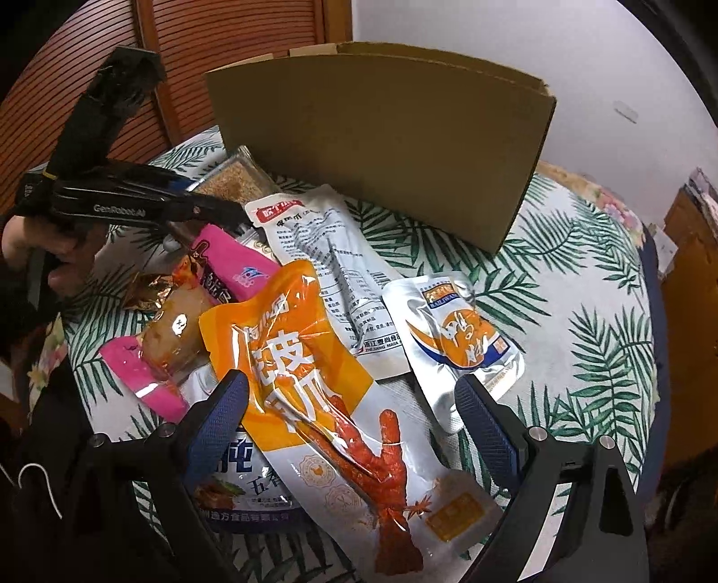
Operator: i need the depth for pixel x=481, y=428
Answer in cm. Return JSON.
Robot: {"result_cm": 8.5}
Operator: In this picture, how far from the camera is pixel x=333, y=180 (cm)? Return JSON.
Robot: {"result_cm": 22.2}
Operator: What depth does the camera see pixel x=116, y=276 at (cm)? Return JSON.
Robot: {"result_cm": 18.6}
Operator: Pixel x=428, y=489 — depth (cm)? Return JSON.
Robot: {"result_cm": 9.3}
